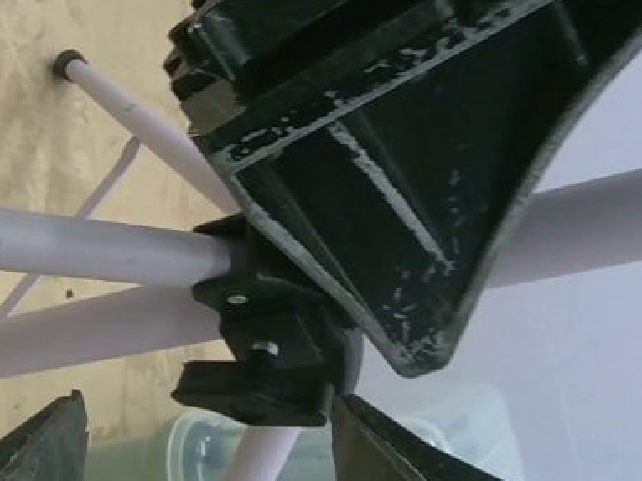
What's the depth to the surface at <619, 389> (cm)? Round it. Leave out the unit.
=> 53
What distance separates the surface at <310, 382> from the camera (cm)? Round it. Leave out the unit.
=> 17
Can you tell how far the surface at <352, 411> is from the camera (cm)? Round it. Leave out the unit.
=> 13
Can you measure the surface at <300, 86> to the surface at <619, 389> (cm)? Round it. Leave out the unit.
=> 47
